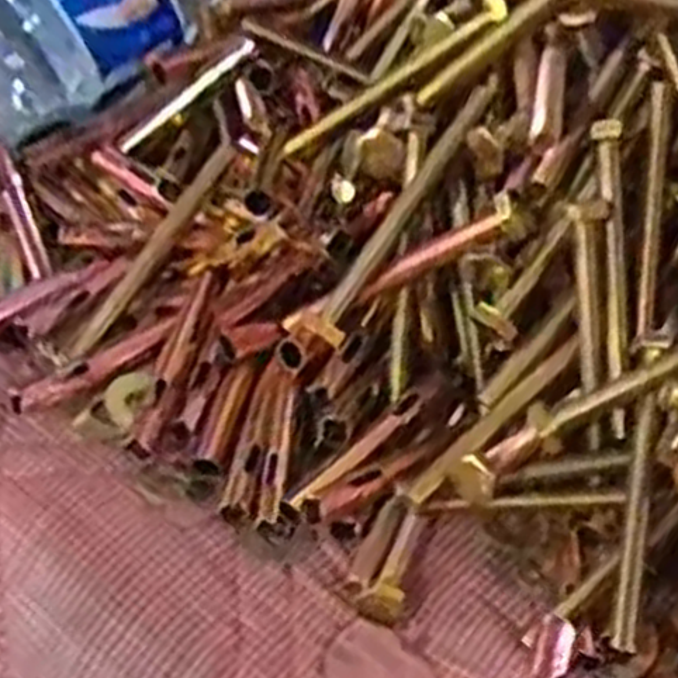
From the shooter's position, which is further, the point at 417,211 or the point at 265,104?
the point at 265,104

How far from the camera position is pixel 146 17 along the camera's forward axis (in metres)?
0.492

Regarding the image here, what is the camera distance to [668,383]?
0.344 metres

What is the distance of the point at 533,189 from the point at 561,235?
0.020 meters

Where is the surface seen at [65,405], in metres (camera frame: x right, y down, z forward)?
(-0.099, 0.025, 0.405)

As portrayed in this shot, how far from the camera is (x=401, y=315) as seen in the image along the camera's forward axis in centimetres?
40.2

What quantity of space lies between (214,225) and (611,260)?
0.533ft

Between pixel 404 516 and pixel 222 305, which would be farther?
pixel 222 305

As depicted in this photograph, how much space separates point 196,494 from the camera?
15.15 inches

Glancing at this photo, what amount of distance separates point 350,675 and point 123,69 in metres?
0.296

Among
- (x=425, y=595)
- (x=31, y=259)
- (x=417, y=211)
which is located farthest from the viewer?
(x=31, y=259)

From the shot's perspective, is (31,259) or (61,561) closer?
(61,561)

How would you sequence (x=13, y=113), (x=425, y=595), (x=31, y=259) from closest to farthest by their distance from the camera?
1. (x=425, y=595)
2. (x=31, y=259)
3. (x=13, y=113)

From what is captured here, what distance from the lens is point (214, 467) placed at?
38.8 centimetres

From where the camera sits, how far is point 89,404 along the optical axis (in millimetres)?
406

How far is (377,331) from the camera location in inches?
16.21

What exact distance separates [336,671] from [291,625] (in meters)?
0.023

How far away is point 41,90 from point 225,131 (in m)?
0.097

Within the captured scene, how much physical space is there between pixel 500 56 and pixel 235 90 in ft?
0.401

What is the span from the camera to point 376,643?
339mm

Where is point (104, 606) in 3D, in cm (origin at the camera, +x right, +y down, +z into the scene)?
(-7.6, 8.8, 35.3)

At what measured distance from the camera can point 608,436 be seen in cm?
37.0

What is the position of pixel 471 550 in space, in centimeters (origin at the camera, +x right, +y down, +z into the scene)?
(4.6, 7.4, 37.1)
